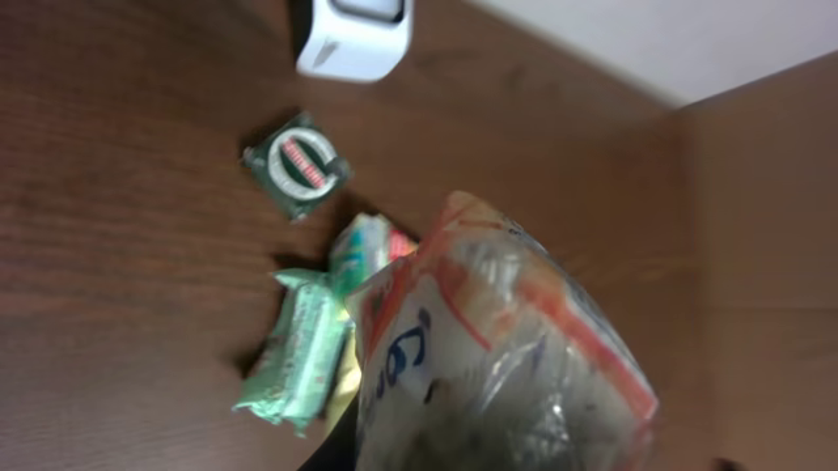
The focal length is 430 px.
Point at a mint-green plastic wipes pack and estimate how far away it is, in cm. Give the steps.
Position in the image: (290, 380)
Opposite edges: (274, 422), (320, 273)
Span in pixels = √((320 - 274)² + (422 - 273)²) = 156 px
Actual span ≈ 10.8 cm
Distance from the camera = focal length · actual span / span in pixels = 430 · 10.8 / 156 = 29.8 cm
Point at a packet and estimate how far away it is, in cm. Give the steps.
Position in the image: (297, 168)
Opposite edges: (272, 134), (324, 199)
Span in pixels = √((324 - 272)² + (199 - 134)²) = 83 px
Actual span ≈ 6.2 cm
Distance from the camera = focal length · actual span / span in pixels = 430 · 6.2 / 83 = 32.1 cm
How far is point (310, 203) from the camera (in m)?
0.332
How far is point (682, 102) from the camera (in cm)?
83.6
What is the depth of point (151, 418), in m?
0.273
